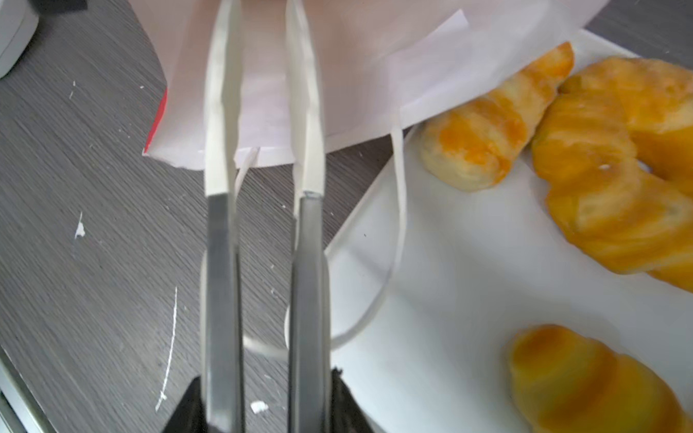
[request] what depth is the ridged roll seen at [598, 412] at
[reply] 20.8 centimetres.
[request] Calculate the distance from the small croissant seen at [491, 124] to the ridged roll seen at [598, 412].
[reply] 14.9 centimetres.
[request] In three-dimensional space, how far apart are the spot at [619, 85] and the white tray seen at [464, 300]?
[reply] 15.7 centimetres.
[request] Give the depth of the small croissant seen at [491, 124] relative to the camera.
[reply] 23.4 centimetres.
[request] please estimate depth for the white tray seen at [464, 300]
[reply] 25.7 centimetres.
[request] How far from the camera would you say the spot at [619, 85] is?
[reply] 25.5 centimetres.
